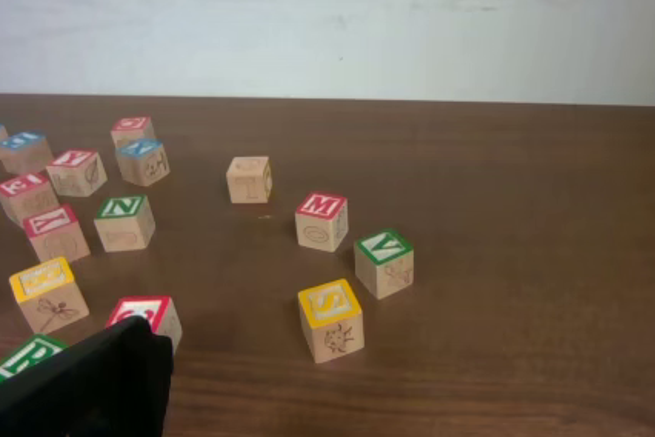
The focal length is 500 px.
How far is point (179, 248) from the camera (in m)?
0.379
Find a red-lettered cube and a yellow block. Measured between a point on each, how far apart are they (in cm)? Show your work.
Red-lettered cube: at (77, 174), depth ≈ 42.4 cm
Yellow block: at (37, 280), depth ≈ 30.3 cm
Gap across the image ≈ 8.2 cm
Depth gap = 42.4 − 30.3 = 12.1 cm
Straight-line distance = √(gap across the image² + depth gap²) = √(8.2² + 12.1²) = 14.6 cm
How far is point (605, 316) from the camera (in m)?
0.322
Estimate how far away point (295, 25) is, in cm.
58.2
